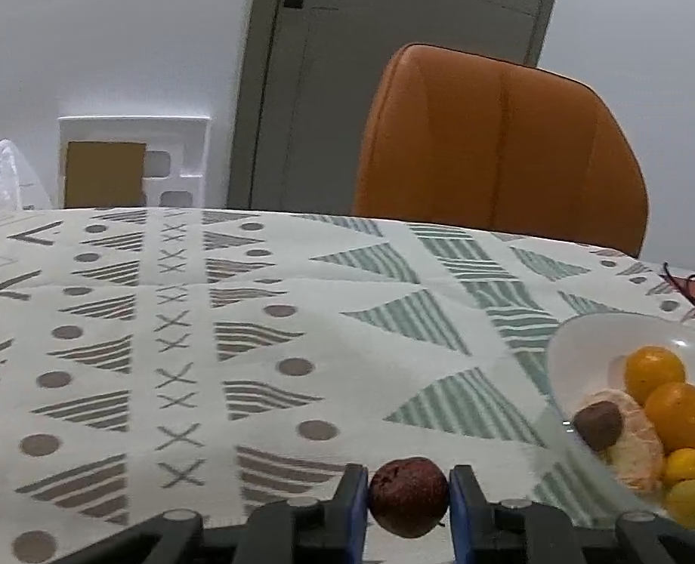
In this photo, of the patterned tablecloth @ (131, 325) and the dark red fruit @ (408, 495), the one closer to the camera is the dark red fruit.
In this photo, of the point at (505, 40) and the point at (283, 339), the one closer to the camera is the point at (283, 339).
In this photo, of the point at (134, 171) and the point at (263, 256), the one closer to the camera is the point at (263, 256).
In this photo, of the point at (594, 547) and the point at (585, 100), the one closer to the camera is the point at (594, 547).
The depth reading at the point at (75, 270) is 343 mm.
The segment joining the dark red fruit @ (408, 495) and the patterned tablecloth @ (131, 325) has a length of 214 mm.
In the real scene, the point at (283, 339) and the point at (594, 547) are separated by 228 mm, point to point.
